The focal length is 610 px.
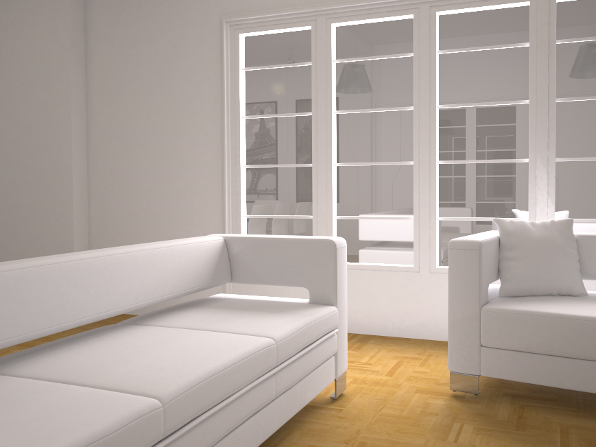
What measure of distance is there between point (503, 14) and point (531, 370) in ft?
8.15

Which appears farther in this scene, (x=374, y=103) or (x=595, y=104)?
(x=374, y=103)

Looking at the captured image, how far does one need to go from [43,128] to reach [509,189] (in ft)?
13.3

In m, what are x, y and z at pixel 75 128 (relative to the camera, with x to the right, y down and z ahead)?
(-1.98, -0.85, 5.46)

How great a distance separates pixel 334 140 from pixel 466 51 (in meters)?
1.17

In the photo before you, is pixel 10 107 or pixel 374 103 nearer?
pixel 374 103

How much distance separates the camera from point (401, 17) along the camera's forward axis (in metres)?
4.44

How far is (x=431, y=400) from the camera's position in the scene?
10.4ft

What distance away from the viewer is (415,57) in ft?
14.4

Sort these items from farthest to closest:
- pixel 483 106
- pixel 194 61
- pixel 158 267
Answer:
pixel 194 61 → pixel 483 106 → pixel 158 267

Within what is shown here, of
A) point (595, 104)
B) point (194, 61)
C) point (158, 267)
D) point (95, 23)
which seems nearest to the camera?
point (158, 267)

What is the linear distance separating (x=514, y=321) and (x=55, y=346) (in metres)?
2.12

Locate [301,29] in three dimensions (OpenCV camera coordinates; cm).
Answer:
(3, -153, 476)

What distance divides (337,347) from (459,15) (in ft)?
8.47

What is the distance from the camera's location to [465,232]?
4.34 meters

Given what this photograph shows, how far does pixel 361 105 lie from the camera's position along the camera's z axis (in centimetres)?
460

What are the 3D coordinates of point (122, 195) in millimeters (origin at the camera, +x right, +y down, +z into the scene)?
(-1562, -254, 5467)

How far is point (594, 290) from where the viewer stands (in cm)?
398

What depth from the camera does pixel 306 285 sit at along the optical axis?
3190 millimetres

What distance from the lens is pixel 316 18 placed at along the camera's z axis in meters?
4.65

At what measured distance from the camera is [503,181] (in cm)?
422

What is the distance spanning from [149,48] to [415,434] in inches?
156

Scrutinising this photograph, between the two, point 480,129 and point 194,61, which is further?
point 194,61
